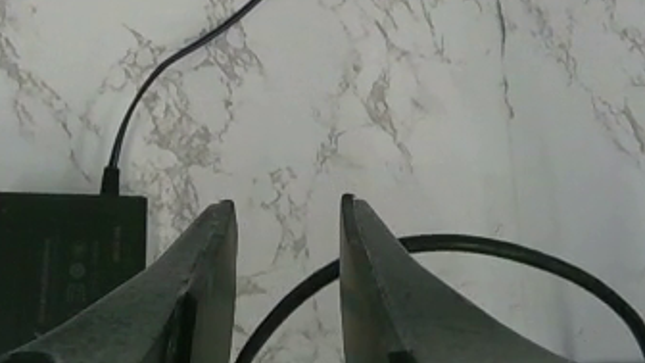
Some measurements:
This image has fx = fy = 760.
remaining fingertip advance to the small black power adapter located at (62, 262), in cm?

5.6 cm more.

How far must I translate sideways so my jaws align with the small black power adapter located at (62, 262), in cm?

8.2 cm left, roughly.

